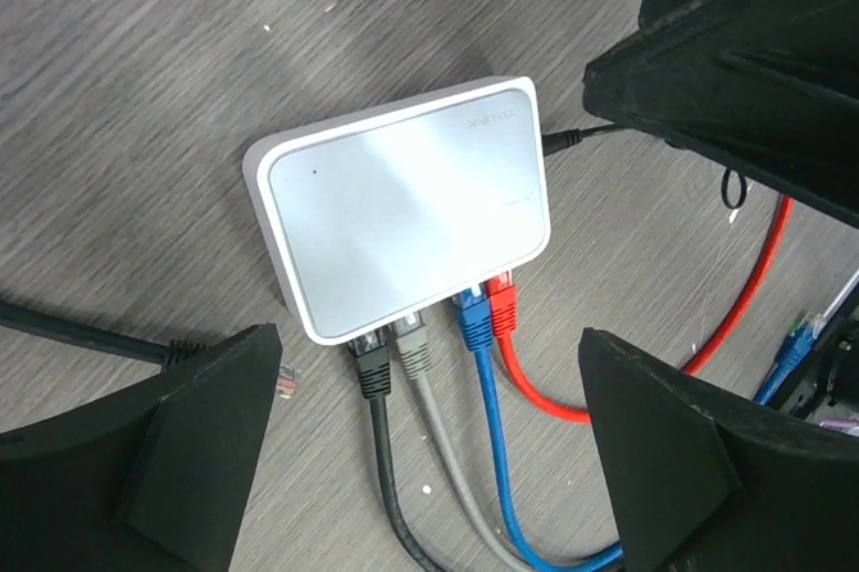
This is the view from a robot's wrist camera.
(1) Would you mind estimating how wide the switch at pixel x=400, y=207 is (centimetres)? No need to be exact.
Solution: Roughly 7 cm.
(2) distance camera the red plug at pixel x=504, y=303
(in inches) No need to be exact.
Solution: Depth: 9 in.
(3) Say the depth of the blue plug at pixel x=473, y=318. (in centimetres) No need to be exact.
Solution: 22 cm, roughly.
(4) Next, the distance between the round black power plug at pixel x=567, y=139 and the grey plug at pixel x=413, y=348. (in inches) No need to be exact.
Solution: 4 in
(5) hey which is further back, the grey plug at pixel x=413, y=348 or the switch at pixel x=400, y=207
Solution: Farther: the grey plug
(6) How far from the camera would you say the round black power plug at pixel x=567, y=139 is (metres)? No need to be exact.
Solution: I'd say 0.22 m.
